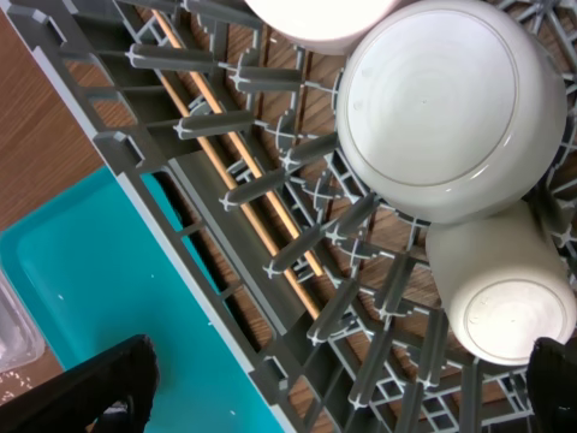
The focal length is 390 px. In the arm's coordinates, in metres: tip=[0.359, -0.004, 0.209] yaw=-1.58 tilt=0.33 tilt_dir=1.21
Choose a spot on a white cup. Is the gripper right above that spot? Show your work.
White cup: at (507, 300)
Going straight down, the gripper lands at: (410, 217)
Error right in the image ≈ 0.048 m
Error up in the image ≈ -0.027 m
Image right, in the arm's axes = (cos(yaw), sin(yaw)) = (cos(-1.58), sin(-1.58)) = (-0.009, -1.000)
Image up, in the arm's axes = (-sin(yaw), cos(yaw)) = (1.000, -0.009)
Move = error right × image right + error up × image up = 0.048 × (-0.009, -1.000) + (-0.027) × (1.000, -0.009) = (-0.027, -0.048) m
New position = tip + move = (0.359, -0.004) + (-0.027, -0.048) = (0.332, -0.052) m
Distance to move = √((-0.027)² + (-0.048)²) = 0.055 m
Lined up (within 0.02 m)? 0.055 ≥ 0.02, so no
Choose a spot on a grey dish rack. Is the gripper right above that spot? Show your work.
Grey dish rack: at (85, 31)
Going straight down, the gripper lands at: (410, 217)
Error right in the image ≈ -0.251 m
Error up in the image ≈ 0.101 m
Image right, in the arm's axes = (cos(yaw), sin(yaw)) = (cos(-1.58), sin(-1.58)) = (-0.009, -1.000)
Image up, in the arm's axes = (-sin(yaw), cos(yaw)) = (1.000, -0.009)
Move = error right × image right + error up × image up = -0.251 × (-0.009, -1.000) + 0.101 × (1.000, -0.009) = (0.103, 0.250) m
New position = tip + move = (0.359, -0.004) + (0.103, 0.250) = (0.462, 0.246) m
Distance to move = √(0.103² + 0.250²) = 0.270 m
Lined up (within 0.02 m)? 0.270 ≥ 0.02, so no
